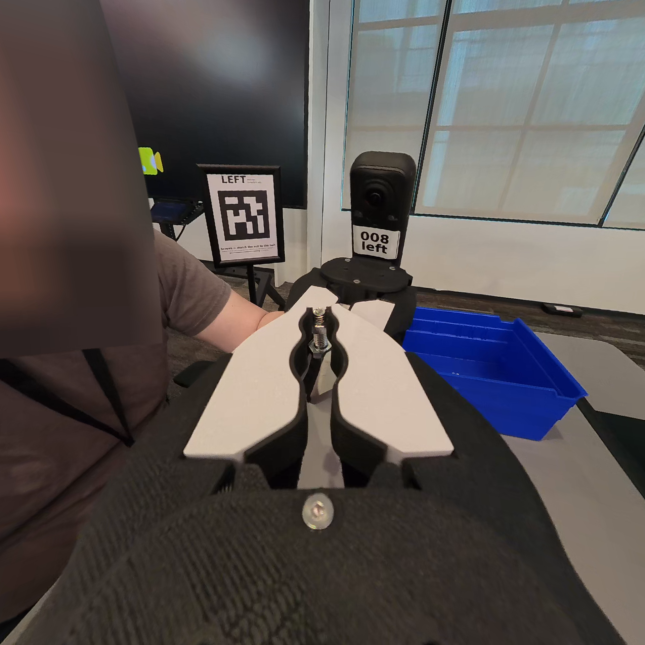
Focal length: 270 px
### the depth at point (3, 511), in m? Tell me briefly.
The camera is separated from point (3, 511) by 0.262 m.

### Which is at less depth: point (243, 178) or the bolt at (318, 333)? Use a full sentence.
Weighing point (243, 178) against the bolt at (318, 333) for camera distance, the nearer is the bolt at (318, 333).

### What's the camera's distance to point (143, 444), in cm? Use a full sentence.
In this image, the depth of point (143, 444) is roughly 6.6 cm.

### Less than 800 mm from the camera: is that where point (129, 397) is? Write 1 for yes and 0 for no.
1

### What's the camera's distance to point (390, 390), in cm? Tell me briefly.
The distance from the camera to point (390, 390) is 8.1 cm.

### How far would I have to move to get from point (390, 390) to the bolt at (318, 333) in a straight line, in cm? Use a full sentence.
In the real scene, point (390, 390) and the bolt at (318, 333) are separated by 6.7 cm, point to point.

